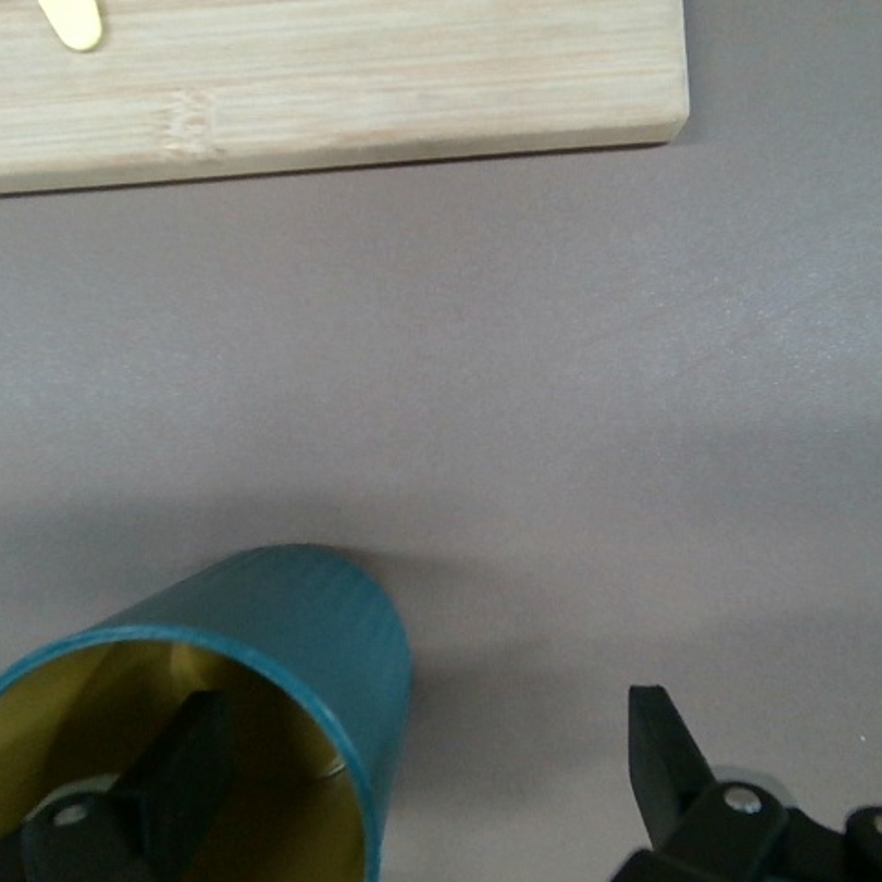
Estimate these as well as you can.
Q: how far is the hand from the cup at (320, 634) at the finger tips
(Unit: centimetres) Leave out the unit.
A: 3.5
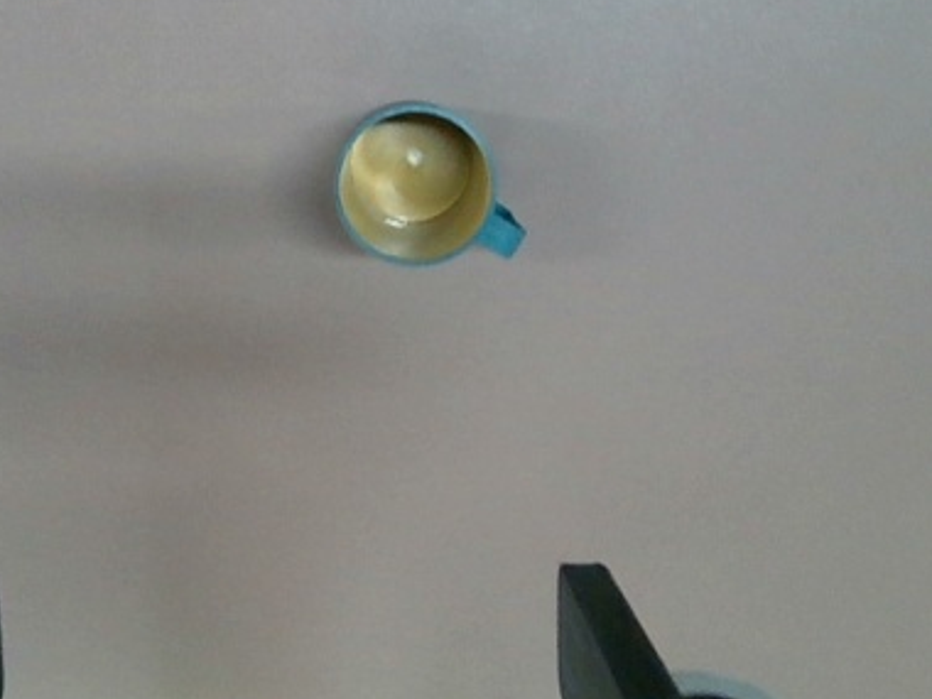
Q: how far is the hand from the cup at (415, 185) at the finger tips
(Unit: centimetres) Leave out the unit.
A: 42.1
